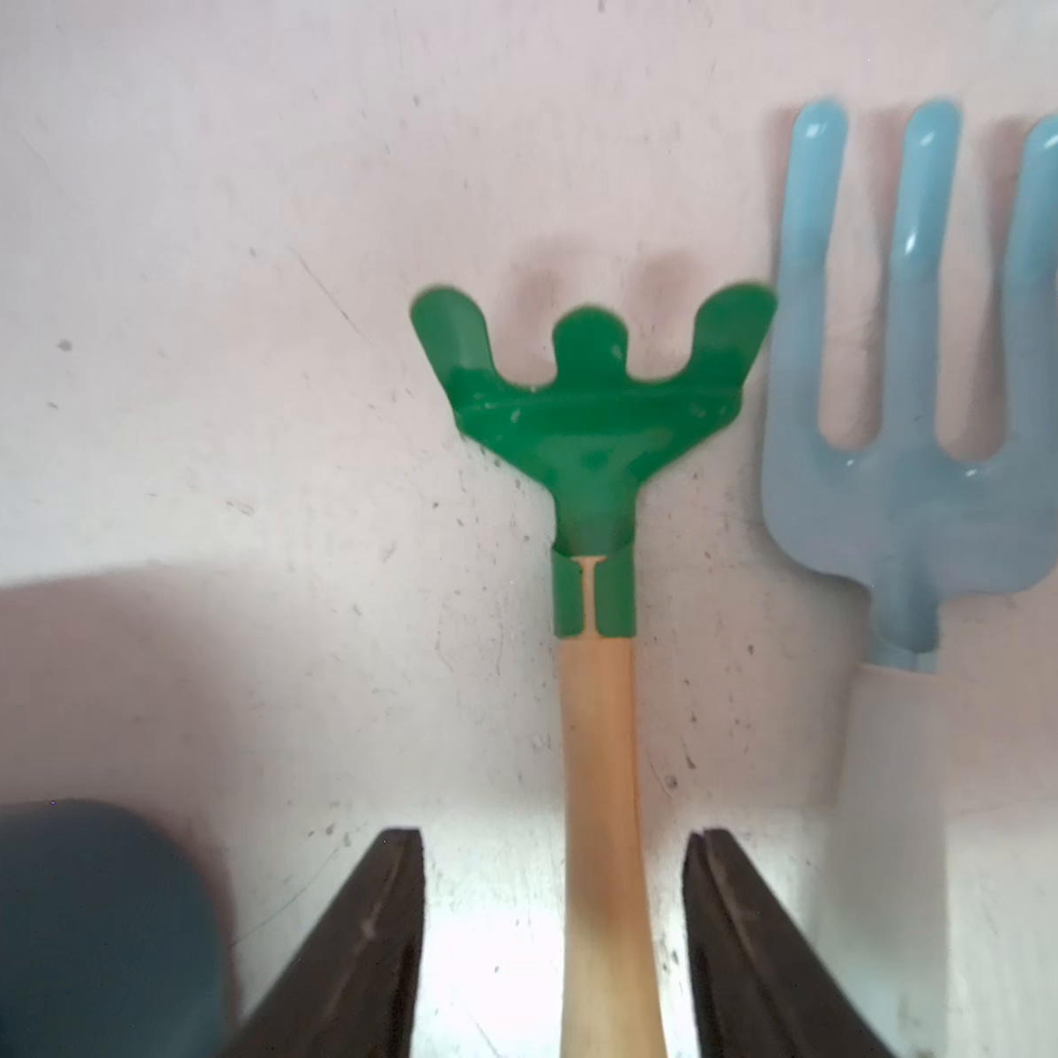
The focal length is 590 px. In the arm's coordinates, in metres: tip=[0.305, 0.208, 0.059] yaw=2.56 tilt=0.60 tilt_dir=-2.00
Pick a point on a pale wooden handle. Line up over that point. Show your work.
Pale wooden handle: at (614, 1026)
Spot straight below the gripper: (589, 809)
Gap right in the picture ≈ 0.005 m
Gap up in the picture ≈ -0.037 m
Picture right, in the arm's axes = (cos(yaw), sin(yaw)) = (cos(2.56), sin(2.56)) = (-0.836, 0.549)
Picture up, in the arm's axes = (-sin(yaw), cos(yaw)) = (-0.549, -0.836)
Move = gap right × picture right + gap up × picture up = 0.005 × (-0.836, 0.549) + (-0.037) × (-0.549, -0.836) = (0.016, 0.034) m
Target = tip + move = (0.305, 0.208) + (0.016, 0.034) = (0.321, 0.242) m
Distance to move = √(0.016² + 0.034²) = 0.038 m
Lined up before the move (within 0.02 m)? 0.038 ≥ 0.02, so no
